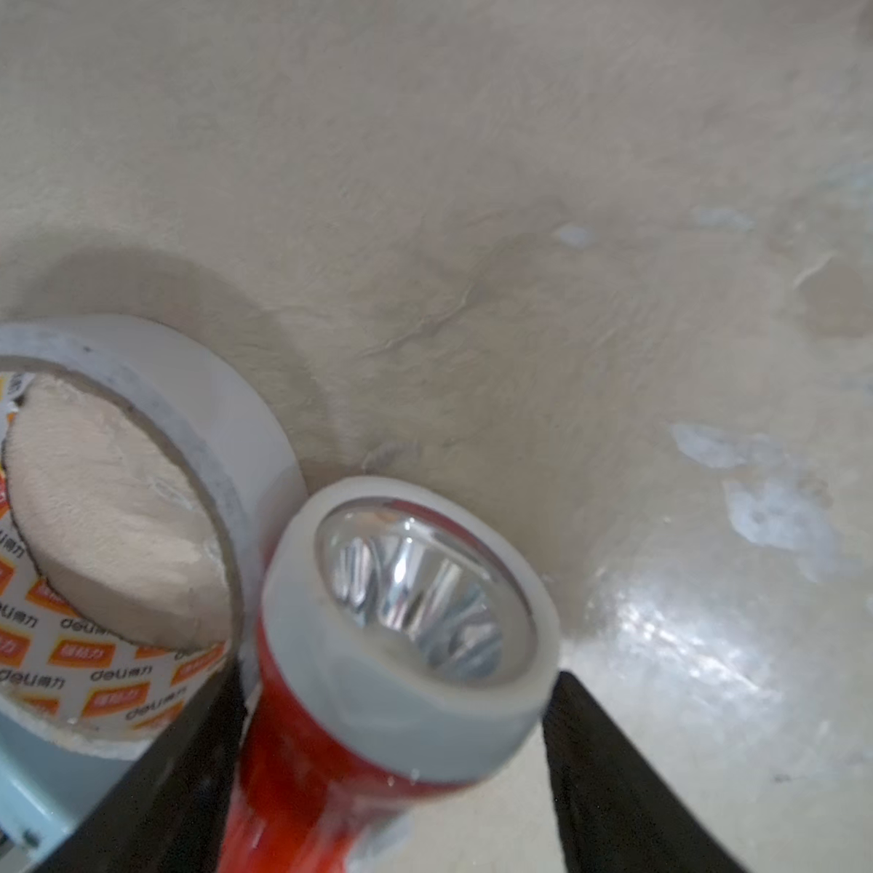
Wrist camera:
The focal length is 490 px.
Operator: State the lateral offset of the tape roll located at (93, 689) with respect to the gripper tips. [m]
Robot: left: 0.074 meters
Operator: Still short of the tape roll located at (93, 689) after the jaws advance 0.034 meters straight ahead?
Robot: no
